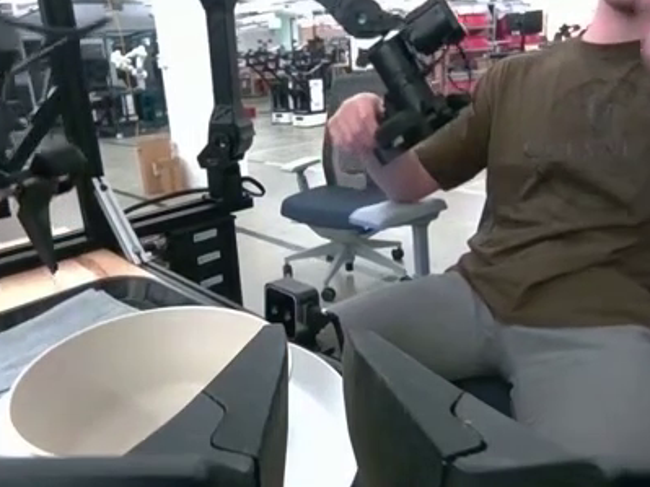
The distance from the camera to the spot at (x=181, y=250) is 82.2 cm.
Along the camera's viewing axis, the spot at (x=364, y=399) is 8.6 cm out.
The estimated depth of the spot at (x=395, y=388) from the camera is 7.6 cm.
